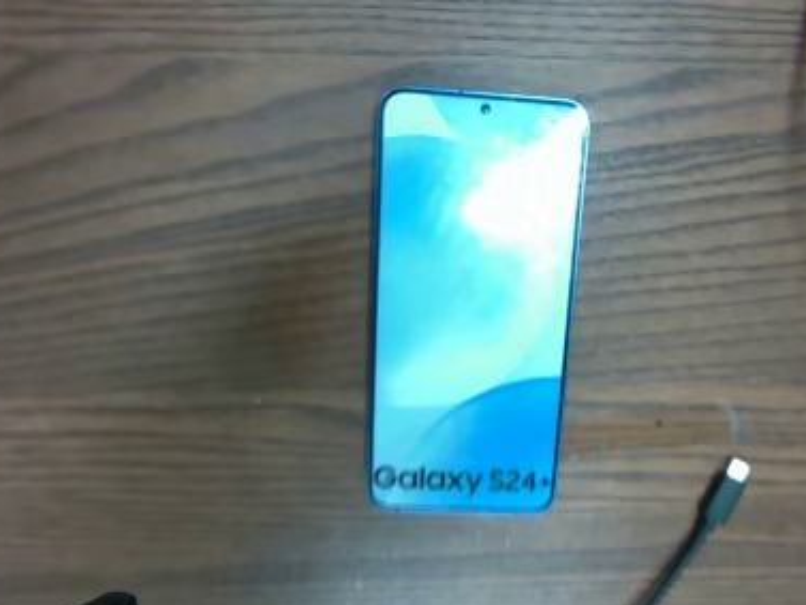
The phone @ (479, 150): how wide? ~7.4 centimetres
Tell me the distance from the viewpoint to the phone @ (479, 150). ~24.8 centimetres
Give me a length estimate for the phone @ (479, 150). ~15.6 centimetres
